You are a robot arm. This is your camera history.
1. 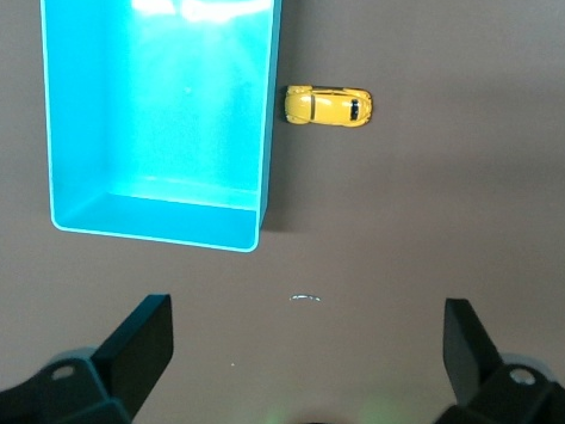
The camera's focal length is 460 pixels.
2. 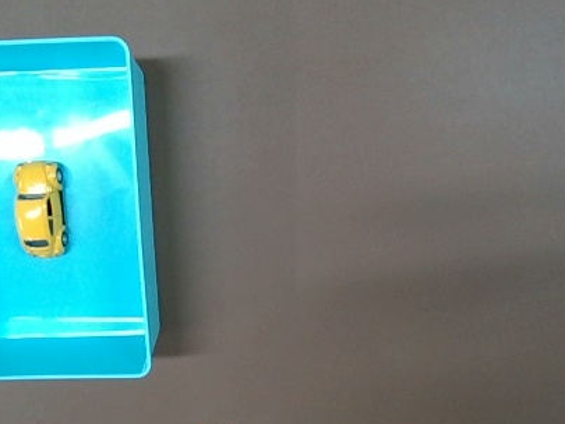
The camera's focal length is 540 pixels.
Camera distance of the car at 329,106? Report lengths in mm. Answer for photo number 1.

Approximately 552 millimetres.

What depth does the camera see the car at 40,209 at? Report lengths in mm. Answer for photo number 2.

Looks like 566 millimetres.

